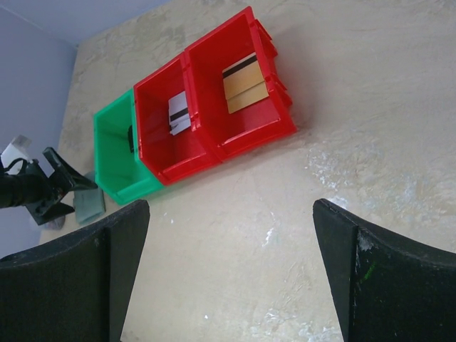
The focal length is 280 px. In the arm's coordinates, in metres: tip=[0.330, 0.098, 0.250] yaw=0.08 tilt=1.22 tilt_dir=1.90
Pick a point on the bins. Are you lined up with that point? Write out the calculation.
Bins: at (182, 151)
Going straight down, the gripper lands at: (339, 228)
Offset right in the image ≈ -0.254 m
Offset up in the image ≈ 0.144 m
Image right, in the arm's axes = (cos(yaw), sin(yaw)) = (cos(0.08), sin(0.08)) = (0.997, 0.080)
Image up, in the arm's axes = (-sin(yaw), cos(yaw)) = (-0.080, 0.997)
Move = offset right * image right + offset up * image up = -0.254 * (0.997, 0.080) + 0.144 * (-0.080, 0.997) = (-0.265, 0.123) m
New position = tip + move = (0.330, 0.098) + (-0.265, 0.123) = (0.065, 0.221) m
Distance to move = sqrt((-0.265)^2 + 0.123^2) = 0.292 m
Lined up (within 0.02 m)? 0.292 >= 0.02, so no
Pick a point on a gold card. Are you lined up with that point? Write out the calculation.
Gold card: at (244, 84)
Going straight down, the gripper lands at: (339, 228)
Offset right in the image ≈ -0.118 m
Offset up in the image ≈ 0.228 m
Image right, in the arm's axes = (cos(yaw), sin(yaw)) = (cos(0.08), sin(0.08)) = (0.997, 0.080)
Image up, in the arm's axes = (-sin(yaw), cos(yaw)) = (-0.080, 0.997)
Move = offset right * image right + offset up * image up = -0.118 * (0.997, 0.080) + 0.228 * (-0.080, 0.997) = (-0.136, 0.218) m
New position = tip + move = (0.330, 0.098) + (-0.136, 0.218) = (0.194, 0.316) m
Distance to move = sqrt((-0.136)^2 + 0.218^2) = 0.257 m
Lined up (within 0.02 m)? 0.257 >= 0.02, so no
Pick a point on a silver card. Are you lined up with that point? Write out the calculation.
Silver card: at (179, 114)
Going straight down, the gripper lands at: (339, 228)
Offset right in the image ≈ -0.249 m
Offset up in the image ≈ 0.209 m
Image right, in the arm's axes = (cos(yaw), sin(yaw)) = (cos(0.08), sin(0.08)) = (0.997, 0.080)
Image up, in the arm's axes = (-sin(yaw), cos(yaw)) = (-0.080, 0.997)
Move = offset right * image right + offset up * image up = -0.249 * (0.997, 0.080) + 0.209 * (-0.080, 0.997) = (-0.265, 0.188) m
New position = tip + move = (0.330, 0.098) + (-0.265, 0.188) = (0.065, 0.286) m
Distance to move = sqrt((-0.265)^2 + 0.188^2) = 0.325 m
Lined up (within 0.02 m)? 0.325 >= 0.02, so no
